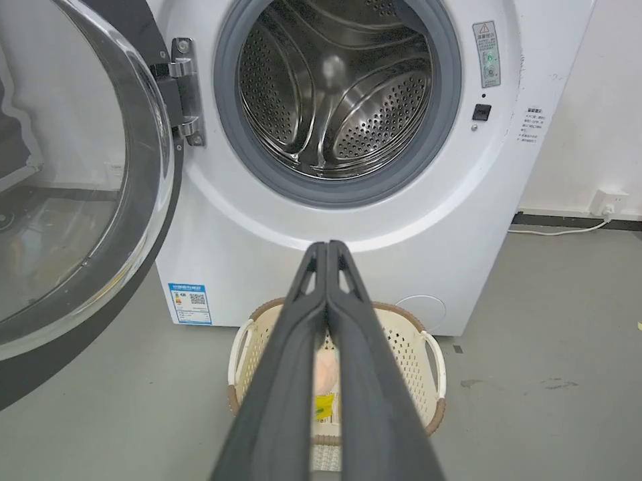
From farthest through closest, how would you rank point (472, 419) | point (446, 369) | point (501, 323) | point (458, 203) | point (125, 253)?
1. point (501, 323)
2. point (446, 369)
3. point (472, 419)
4. point (458, 203)
5. point (125, 253)

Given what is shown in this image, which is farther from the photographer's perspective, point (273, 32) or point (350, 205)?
point (273, 32)

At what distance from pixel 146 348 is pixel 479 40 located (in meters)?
0.781

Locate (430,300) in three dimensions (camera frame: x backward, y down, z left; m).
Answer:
(-0.624, 0.118, -0.209)

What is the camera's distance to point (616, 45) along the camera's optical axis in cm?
80.7

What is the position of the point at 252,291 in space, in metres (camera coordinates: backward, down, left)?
(-0.622, 0.097, 0.131)

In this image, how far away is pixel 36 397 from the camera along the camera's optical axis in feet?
1.886

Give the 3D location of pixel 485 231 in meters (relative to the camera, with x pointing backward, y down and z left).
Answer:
(-0.530, -0.014, -0.271)

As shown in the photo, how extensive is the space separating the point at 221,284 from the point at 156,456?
0.925ft

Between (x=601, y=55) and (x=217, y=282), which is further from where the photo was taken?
(x=601, y=55)

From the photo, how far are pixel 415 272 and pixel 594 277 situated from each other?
715 mm

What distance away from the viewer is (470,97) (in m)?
0.435

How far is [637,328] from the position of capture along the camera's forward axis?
0.749 metres

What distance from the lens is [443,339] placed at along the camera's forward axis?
0.719 meters

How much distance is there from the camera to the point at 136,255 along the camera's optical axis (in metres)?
0.326

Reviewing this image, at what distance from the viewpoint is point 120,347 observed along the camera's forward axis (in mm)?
670

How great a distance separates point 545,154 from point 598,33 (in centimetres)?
34.6

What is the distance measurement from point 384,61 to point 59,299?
2.486 feet

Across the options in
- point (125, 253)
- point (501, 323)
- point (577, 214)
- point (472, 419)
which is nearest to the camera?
point (125, 253)

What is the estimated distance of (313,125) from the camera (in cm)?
82.6

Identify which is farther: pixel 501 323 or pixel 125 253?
pixel 501 323

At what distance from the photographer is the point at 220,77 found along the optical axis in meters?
0.435

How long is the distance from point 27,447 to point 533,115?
2.972 ft
